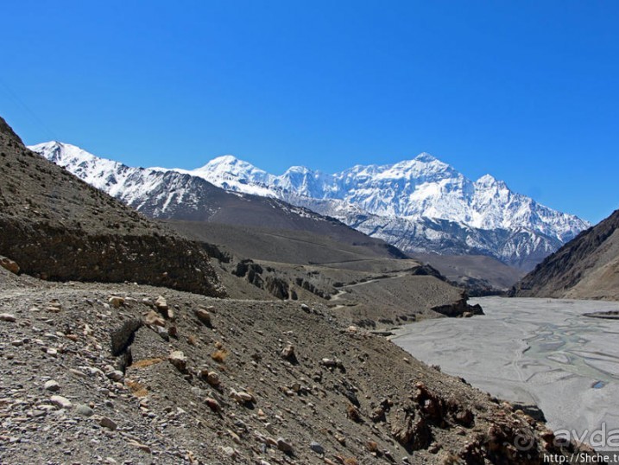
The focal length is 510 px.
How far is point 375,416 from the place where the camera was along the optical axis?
628 inches

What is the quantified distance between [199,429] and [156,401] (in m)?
0.88

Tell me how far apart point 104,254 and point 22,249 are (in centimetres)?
366

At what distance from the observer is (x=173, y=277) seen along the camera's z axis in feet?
83.7

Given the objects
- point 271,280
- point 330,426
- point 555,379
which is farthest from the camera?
point 271,280

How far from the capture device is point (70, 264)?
2080cm

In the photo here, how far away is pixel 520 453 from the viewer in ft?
54.4

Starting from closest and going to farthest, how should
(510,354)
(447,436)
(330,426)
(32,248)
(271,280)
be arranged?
(330,426) < (447,436) < (32,248) < (510,354) < (271,280)

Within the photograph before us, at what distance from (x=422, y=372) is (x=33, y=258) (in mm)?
15526

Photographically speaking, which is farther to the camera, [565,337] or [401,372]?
[565,337]

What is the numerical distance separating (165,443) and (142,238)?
19.0m

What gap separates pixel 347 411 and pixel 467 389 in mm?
7639

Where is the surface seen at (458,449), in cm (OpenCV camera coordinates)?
(470, 683, 1587)

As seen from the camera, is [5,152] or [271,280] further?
[271,280]

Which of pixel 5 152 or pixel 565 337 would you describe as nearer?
pixel 5 152

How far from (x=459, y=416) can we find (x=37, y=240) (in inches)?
672

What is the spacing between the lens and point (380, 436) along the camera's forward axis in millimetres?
14909

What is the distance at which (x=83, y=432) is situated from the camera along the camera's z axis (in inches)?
267

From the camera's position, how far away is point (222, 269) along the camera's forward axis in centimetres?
6059

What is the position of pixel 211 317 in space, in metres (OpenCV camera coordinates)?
(-2.86, 2.50, 14.97)

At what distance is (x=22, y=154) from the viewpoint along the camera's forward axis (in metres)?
27.6

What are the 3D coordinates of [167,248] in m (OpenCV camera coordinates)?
(-7.30, 0.82, 26.23)

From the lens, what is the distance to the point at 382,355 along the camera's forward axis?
19737 mm
